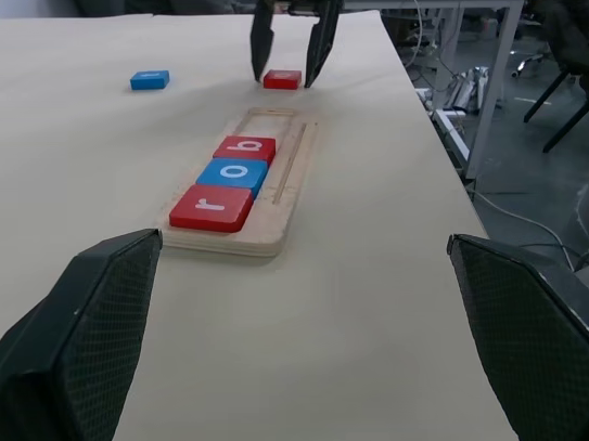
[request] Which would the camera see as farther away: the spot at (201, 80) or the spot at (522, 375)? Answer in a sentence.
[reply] The spot at (201, 80) lies farther out.
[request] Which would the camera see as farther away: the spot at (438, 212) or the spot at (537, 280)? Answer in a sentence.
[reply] The spot at (438, 212) lies farther out.
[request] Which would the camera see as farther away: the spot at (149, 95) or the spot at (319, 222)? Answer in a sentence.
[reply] The spot at (149, 95) lies farther out.
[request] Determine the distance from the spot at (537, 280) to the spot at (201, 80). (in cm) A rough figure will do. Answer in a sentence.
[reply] They're about 37 cm apart.
